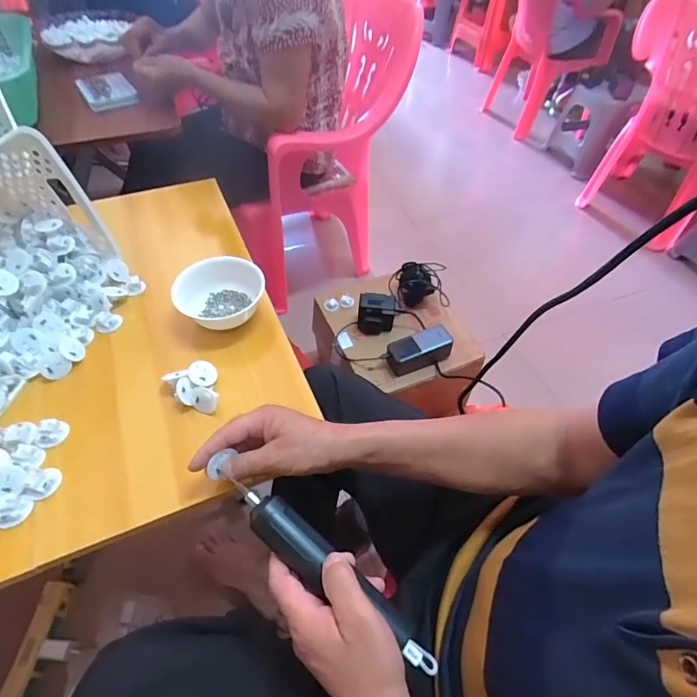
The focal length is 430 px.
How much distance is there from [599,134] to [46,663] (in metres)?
2.295

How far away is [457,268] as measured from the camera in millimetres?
1564

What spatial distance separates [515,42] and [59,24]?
1895mm

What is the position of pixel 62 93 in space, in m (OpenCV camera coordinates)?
(-0.646, -0.576, 0.995)

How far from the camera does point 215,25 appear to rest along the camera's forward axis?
1.077 metres

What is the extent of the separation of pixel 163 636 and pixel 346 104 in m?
1.248

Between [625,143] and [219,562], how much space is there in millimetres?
1783

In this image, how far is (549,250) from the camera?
1595 mm

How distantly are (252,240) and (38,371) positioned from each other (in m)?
0.655

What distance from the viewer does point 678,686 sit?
7.54 inches

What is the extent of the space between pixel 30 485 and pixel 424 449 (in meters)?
0.392

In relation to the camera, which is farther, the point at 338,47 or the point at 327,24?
the point at 338,47

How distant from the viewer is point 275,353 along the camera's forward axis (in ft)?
1.936

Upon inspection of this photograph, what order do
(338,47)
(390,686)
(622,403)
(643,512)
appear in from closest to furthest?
(643,512), (390,686), (622,403), (338,47)

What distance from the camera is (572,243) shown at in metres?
1.607

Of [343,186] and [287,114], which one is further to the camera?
[343,186]

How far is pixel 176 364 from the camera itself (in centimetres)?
56.1

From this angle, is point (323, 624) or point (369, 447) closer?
point (323, 624)

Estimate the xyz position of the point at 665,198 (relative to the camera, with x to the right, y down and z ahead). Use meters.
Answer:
(1.368, -0.646, 1.814)

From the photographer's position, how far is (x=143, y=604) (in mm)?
728

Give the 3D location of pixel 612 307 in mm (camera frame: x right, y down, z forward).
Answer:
(815, -127, 1298)

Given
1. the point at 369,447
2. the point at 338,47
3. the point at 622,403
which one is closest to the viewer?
the point at 622,403

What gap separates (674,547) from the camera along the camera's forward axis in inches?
8.80
